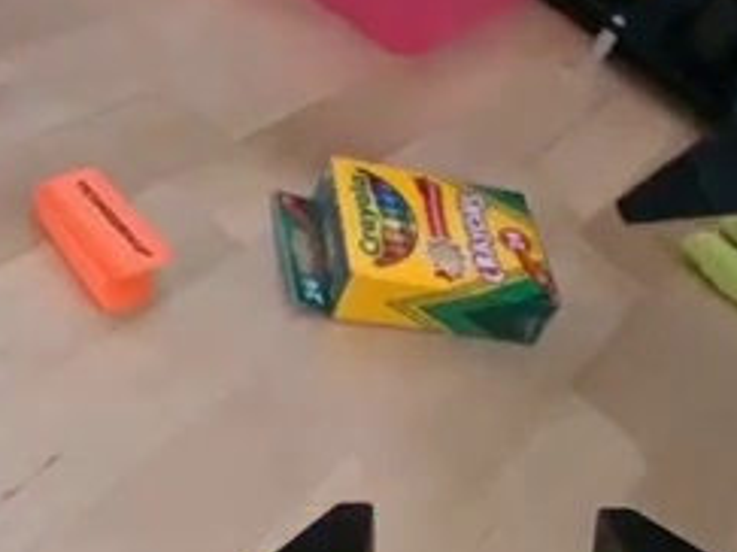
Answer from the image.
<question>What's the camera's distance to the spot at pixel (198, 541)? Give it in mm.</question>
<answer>316 mm</answer>
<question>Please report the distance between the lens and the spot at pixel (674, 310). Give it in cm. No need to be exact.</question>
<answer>50 cm</answer>
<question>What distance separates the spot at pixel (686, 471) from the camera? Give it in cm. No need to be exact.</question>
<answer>42 cm</answer>
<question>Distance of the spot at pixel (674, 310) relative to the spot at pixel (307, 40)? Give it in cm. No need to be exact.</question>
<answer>24 cm</answer>
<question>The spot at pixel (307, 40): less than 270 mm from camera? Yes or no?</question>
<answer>no</answer>
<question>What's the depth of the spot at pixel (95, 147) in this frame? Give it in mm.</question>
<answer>429 mm</answer>
